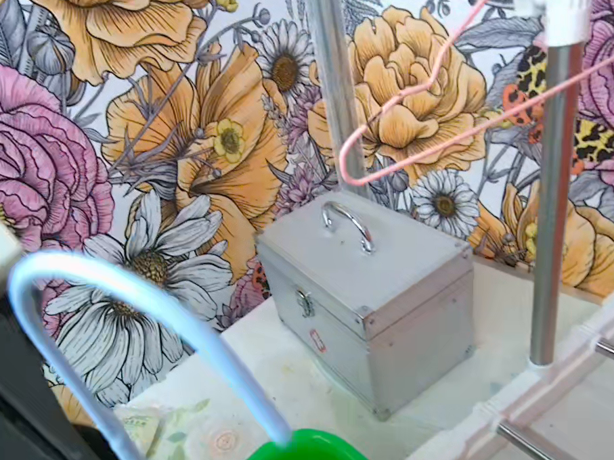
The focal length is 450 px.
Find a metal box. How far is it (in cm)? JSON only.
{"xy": [369, 278], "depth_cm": 50.5}
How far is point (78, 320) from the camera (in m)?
0.66
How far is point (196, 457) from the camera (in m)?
0.58
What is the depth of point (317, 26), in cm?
73.7
